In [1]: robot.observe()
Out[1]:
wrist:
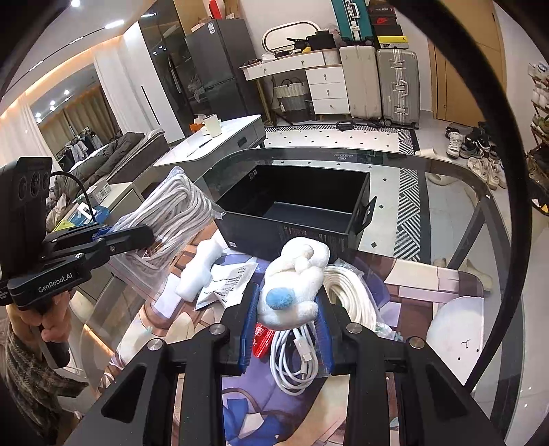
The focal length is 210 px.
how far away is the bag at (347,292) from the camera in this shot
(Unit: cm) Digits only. 17.2
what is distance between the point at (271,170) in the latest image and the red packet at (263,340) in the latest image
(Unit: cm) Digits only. 23.0
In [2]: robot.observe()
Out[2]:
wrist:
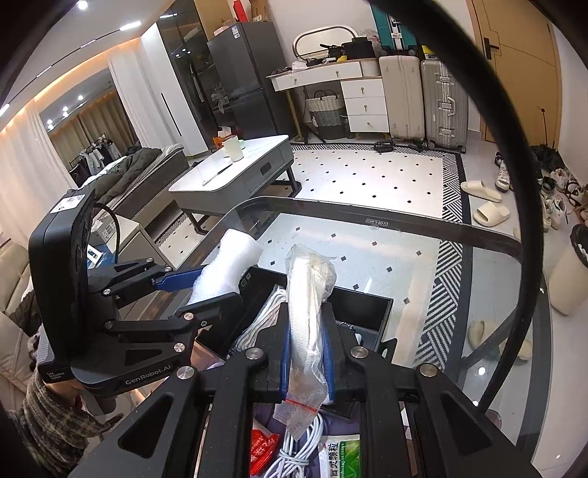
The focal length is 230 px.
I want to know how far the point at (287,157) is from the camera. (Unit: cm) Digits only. 116.7
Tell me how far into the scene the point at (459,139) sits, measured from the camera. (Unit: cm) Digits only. 122.3
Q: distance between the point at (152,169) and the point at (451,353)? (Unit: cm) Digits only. 209.0
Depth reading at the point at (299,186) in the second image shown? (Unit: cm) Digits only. 137.3
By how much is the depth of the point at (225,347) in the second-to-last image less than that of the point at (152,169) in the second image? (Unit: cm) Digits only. 131.1
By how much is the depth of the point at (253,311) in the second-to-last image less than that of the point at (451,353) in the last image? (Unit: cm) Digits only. 43.6
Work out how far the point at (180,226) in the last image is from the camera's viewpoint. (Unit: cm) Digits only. 148.9
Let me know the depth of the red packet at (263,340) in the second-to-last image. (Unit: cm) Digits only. 18.4
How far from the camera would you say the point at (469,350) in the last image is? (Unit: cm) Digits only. 51.3
